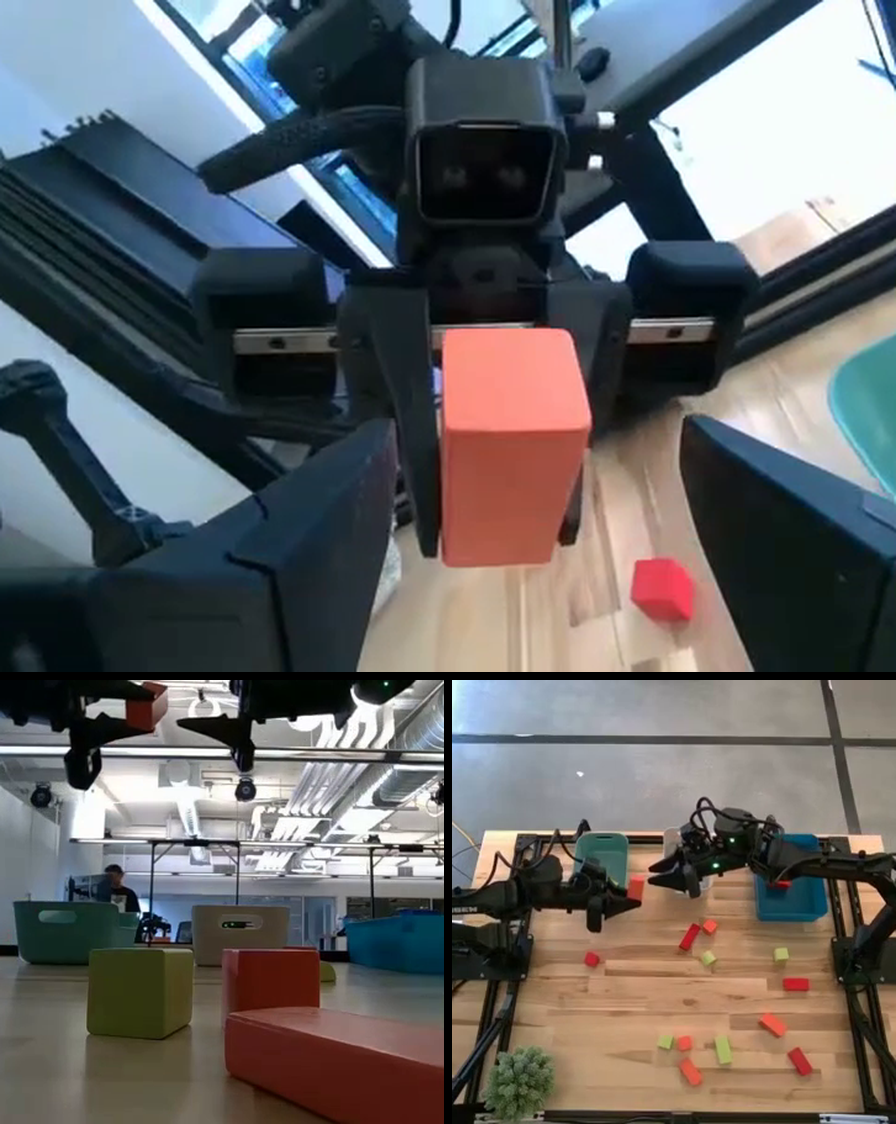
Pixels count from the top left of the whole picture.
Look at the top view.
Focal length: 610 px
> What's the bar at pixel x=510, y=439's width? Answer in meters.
0.032
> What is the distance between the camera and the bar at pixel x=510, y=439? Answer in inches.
5.1
